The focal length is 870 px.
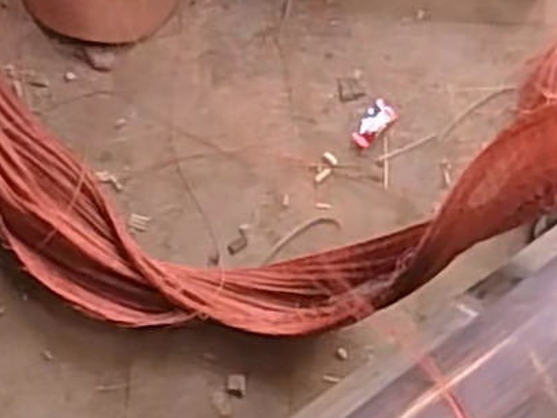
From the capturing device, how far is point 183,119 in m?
0.84

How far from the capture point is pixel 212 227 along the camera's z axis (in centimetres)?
81.9

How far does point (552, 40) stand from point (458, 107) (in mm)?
114

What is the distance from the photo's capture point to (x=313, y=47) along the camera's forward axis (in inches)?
34.32

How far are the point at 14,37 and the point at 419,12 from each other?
1.311 ft

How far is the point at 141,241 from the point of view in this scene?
2.648ft

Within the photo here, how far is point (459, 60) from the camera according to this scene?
2.934 ft

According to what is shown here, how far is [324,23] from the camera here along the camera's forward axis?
0.88 m

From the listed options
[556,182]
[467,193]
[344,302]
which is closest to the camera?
[556,182]

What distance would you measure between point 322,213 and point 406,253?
0.359ft

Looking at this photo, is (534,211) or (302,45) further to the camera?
(302,45)

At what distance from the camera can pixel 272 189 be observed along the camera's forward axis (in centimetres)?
83.5

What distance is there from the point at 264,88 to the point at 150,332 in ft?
0.85

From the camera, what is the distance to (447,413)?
44.8 centimetres

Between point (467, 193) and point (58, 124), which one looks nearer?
point (467, 193)

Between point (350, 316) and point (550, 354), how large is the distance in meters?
0.32

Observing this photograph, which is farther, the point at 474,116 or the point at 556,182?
the point at 474,116

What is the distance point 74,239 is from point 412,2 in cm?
41.0

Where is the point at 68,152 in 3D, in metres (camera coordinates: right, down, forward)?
(-0.199, -0.054, 0.816)

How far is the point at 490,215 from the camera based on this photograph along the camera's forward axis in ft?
2.22

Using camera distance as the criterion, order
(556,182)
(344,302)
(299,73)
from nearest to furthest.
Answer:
(556,182) → (344,302) → (299,73)

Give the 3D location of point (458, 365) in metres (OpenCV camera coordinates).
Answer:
(0.092, 0.081, 0.465)

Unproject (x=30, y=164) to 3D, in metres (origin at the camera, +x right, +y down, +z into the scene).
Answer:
(-0.233, -0.042, 0.805)
